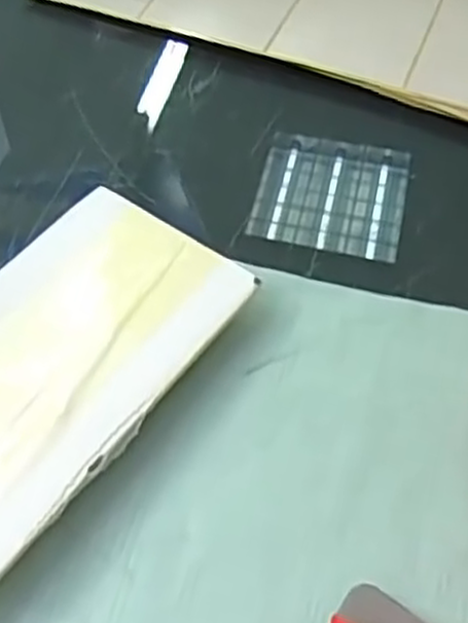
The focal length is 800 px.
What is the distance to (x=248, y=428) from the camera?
0.28 m

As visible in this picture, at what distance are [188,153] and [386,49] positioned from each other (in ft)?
0.41

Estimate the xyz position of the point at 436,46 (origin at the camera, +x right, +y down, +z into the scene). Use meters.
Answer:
(0.101, -0.131, 0.385)

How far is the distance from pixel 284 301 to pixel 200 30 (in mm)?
157

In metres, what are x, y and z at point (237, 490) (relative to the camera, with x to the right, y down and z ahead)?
(0.001, 0.057, 0.266)

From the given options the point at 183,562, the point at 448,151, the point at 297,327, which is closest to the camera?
the point at 183,562

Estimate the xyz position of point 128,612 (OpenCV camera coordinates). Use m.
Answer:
(-0.031, 0.088, 0.248)

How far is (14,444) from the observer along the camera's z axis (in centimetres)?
26.0

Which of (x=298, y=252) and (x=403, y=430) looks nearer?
(x=403, y=430)

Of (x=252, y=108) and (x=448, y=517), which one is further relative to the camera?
(x=252, y=108)

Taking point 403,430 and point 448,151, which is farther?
point 448,151

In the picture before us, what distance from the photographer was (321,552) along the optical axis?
257 mm

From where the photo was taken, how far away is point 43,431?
0.26m

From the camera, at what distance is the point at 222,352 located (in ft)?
0.96

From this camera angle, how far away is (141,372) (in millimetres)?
272

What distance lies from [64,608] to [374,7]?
0.31 meters

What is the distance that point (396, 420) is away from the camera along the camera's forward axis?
27.9cm

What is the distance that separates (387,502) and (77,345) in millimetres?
115

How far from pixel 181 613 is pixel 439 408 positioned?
0.355 feet

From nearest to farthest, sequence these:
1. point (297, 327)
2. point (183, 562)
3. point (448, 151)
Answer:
point (183, 562) < point (297, 327) < point (448, 151)

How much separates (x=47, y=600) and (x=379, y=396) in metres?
0.12

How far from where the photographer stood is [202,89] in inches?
14.25

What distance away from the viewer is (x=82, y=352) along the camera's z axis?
0.28 m
